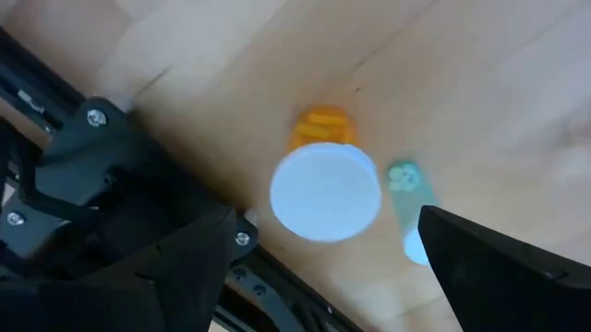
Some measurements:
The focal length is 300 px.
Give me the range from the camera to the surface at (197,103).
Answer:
17.7 centimetres.
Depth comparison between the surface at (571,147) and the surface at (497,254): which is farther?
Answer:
The surface at (571,147).
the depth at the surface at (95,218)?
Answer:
14.7 centimetres.
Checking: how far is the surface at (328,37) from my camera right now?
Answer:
15.5 centimetres.
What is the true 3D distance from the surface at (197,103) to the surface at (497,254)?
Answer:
16.3 centimetres.
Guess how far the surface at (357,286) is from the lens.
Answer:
24.4 centimetres.
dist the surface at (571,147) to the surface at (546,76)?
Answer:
5.0 centimetres.
